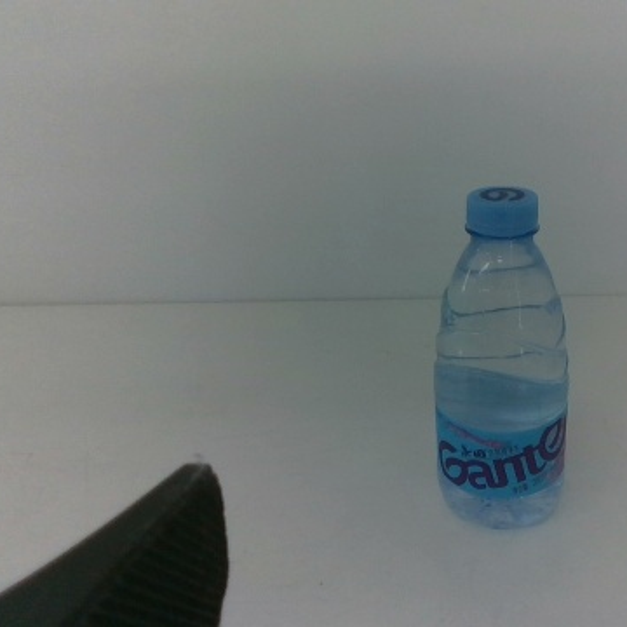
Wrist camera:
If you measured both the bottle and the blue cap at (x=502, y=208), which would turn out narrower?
The blue cap
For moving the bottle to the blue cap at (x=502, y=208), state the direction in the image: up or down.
Up
